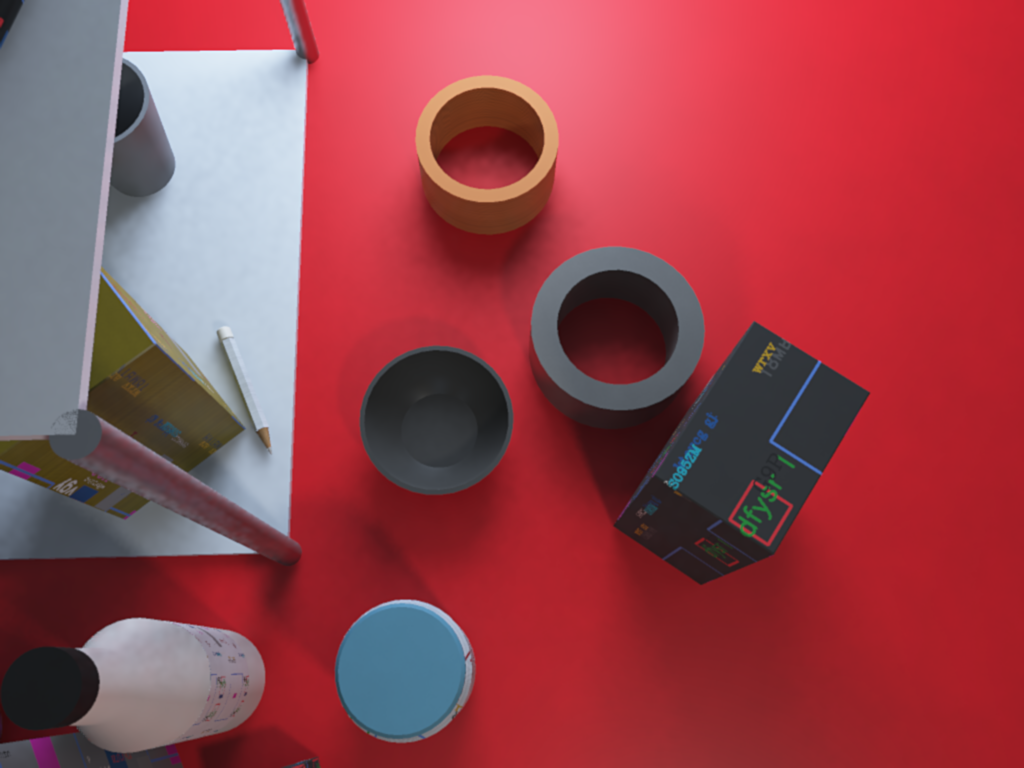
Find out if the bowl located at 436,420 is farther than 30 inches from the camera
Yes or no? no
The pencil located at 244,385 is how far from the camera in inches? Answer in a sentence. The pencil located at 244,385 sits about 24.4 inches away.
From the camera, how far is the bottle located at 138,685 in inches? Tell me briefly. About 16.3 inches.
